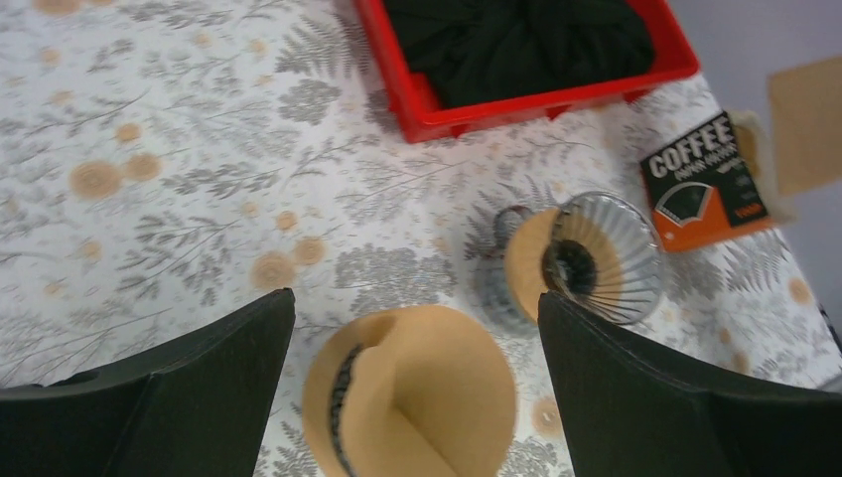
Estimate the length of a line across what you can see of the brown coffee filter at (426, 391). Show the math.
Real size ~ 12.9 cm
Edges: (304, 391), (514, 391)
Apparent size = 514 - 304 = 210 px
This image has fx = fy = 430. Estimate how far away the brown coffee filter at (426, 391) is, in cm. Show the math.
Distance = focal length * real size / apparent size = 430 * 12.9 / 210 = 26.4 cm
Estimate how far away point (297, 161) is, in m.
0.46
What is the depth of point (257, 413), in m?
0.12
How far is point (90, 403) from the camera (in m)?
0.06
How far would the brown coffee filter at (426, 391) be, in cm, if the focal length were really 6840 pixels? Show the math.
Distance = focal length * real size / apparent size = 6840 * 12.9 / 210 = 420.2 cm
